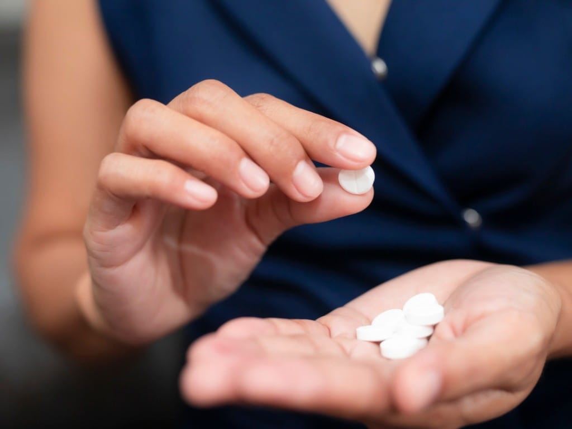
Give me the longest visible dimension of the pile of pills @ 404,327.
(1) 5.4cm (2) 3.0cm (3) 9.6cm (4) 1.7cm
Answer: (2) 3.0cm
